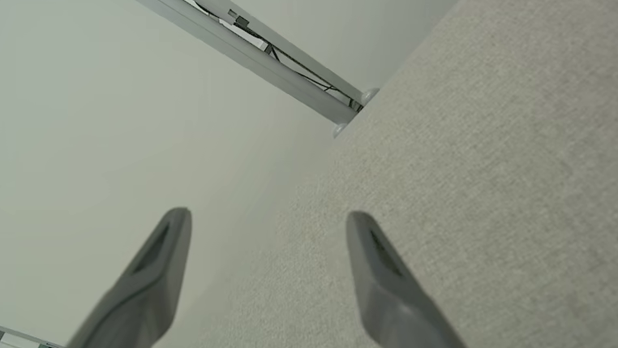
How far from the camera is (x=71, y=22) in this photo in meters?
0.608

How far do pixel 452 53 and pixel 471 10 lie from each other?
0.146 ft

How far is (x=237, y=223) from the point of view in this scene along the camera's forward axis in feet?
2.782

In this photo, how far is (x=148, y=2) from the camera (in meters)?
0.600

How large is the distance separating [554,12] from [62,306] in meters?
1.152

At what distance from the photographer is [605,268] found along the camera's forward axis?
0.147 meters

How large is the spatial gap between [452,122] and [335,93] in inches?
18.28

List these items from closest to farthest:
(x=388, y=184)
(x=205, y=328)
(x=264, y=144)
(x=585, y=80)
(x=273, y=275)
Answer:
(x=585, y=80), (x=388, y=184), (x=273, y=275), (x=205, y=328), (x=264, y=144)

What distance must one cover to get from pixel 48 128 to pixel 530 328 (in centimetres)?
79.8

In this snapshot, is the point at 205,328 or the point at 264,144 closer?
the point at 205,328

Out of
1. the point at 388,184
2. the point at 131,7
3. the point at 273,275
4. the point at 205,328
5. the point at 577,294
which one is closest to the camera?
the point at 577,294

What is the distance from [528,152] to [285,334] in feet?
0.670

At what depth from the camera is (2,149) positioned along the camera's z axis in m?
0.708

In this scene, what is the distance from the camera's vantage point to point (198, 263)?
89.5cm

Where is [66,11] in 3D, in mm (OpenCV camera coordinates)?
(-378, -255, 599)

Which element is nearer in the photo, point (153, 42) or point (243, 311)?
point (243, 311)

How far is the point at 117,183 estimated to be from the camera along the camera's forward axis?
0.774m

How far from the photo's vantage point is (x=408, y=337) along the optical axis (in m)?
0.074

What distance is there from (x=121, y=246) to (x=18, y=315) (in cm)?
42.2

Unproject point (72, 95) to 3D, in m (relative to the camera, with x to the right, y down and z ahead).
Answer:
(-0.415, -0.140, 0.669)

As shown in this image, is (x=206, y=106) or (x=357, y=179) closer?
(x=357, y=179)

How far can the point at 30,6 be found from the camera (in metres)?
0.588

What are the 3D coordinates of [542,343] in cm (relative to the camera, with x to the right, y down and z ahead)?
(8.7, 6.3, 15.0)
